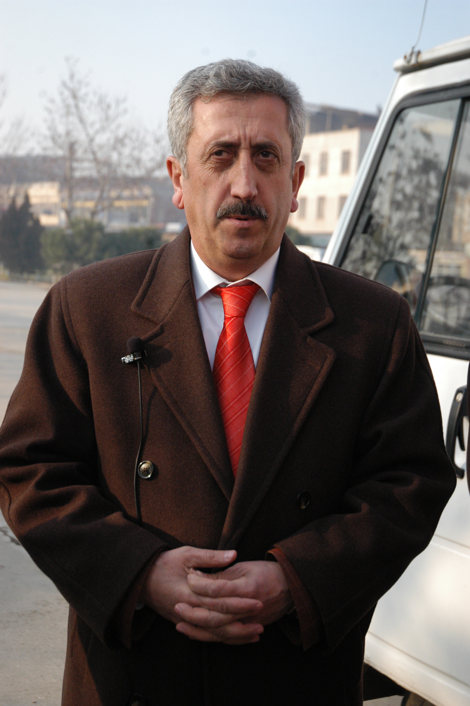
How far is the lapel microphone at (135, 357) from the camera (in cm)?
147.7
